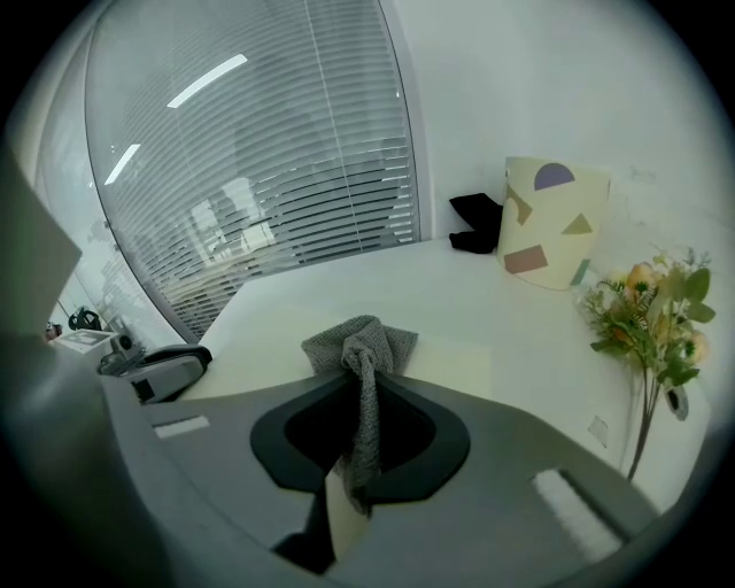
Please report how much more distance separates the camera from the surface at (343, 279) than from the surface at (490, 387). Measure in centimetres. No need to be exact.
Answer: 21cm behind.
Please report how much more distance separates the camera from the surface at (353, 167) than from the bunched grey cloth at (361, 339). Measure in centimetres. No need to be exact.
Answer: 24cm behind.
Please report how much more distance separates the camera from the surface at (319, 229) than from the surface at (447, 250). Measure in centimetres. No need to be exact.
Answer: 7cm behind.
